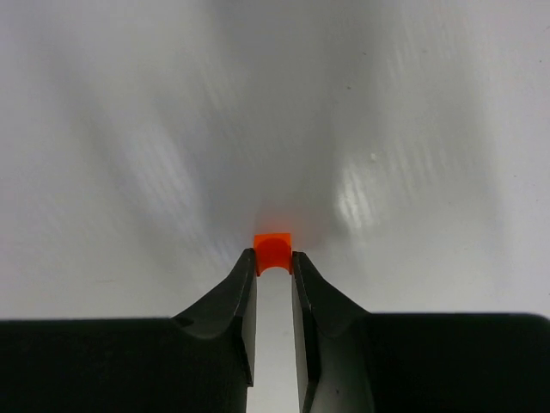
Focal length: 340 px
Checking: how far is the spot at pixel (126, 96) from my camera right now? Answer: Its depth is about 0.13 meters.
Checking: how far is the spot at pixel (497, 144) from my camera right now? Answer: Its depth is about 0.13 meters.
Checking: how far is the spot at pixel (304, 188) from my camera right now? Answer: Its depth is about 0.14 meters.
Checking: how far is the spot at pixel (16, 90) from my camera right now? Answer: Its depth is about 0.13 meters.
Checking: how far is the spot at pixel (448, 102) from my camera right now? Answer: Its depth is about 0.13 meters.
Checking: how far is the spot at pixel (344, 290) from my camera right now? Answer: Its depth is about 0.16 meters.
